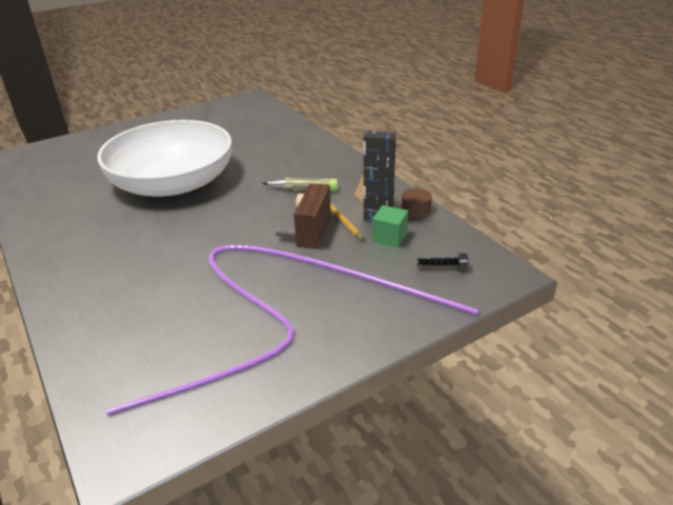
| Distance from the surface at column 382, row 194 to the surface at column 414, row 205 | 2.0 in |
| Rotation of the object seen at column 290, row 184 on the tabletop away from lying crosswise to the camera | 5° |
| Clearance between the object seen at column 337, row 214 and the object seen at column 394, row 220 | 0.4 in |
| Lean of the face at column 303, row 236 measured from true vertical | 0° |
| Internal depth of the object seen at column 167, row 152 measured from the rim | 1.8 in |
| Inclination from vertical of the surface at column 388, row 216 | 89° |
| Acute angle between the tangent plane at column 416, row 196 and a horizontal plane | 0° |
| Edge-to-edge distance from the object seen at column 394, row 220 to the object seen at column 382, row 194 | 0.4 in |
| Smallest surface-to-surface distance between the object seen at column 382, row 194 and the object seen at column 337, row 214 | 0.7 in |
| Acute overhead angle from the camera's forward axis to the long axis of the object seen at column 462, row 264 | 87° |
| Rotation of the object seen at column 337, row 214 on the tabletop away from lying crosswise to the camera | 63° |
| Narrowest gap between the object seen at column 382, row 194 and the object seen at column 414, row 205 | 0.6 in |
